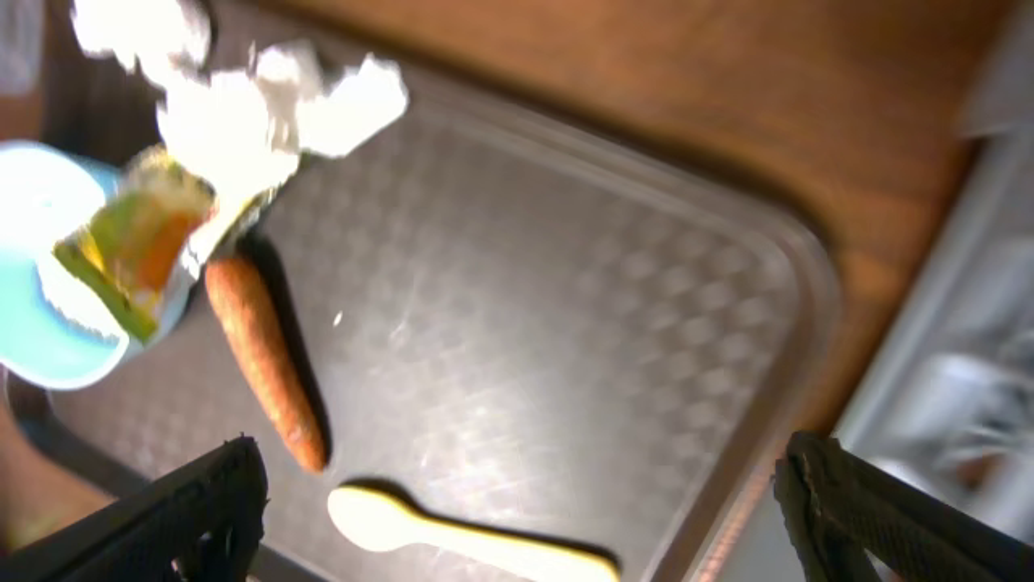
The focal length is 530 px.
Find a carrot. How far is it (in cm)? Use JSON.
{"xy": [238, 296], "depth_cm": 26.0}
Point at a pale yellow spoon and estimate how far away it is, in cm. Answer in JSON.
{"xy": [378, 522], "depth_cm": 28.4}
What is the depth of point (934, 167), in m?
0.206
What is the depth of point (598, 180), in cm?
23.3
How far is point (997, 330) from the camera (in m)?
0.155
